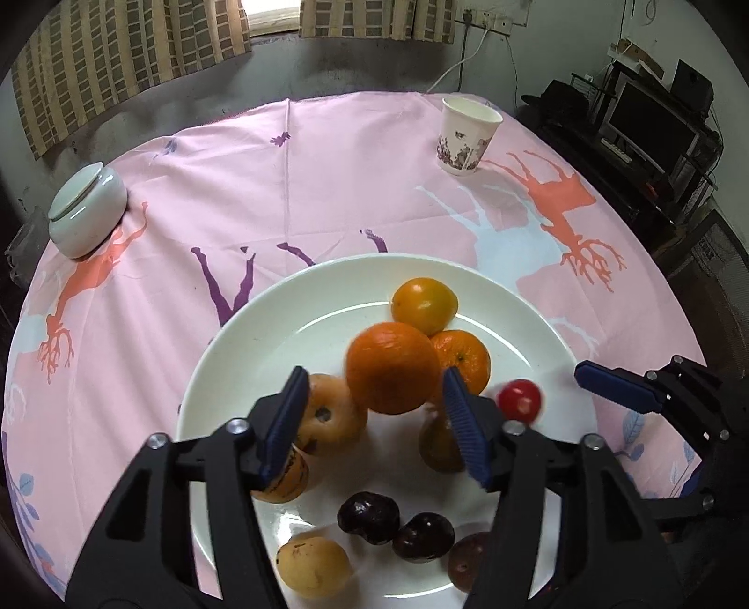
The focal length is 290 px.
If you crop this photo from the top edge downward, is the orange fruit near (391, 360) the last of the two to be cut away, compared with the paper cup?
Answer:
yes
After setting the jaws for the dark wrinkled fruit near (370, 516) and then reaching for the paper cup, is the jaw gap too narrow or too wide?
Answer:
too narrow
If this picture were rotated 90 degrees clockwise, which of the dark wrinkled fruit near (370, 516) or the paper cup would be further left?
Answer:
the dark wrinkled fruit
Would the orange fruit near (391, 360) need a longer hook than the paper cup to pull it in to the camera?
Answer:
no
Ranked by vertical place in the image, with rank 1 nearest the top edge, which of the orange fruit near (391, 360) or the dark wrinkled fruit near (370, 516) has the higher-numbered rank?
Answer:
the dark wrinkled fruit
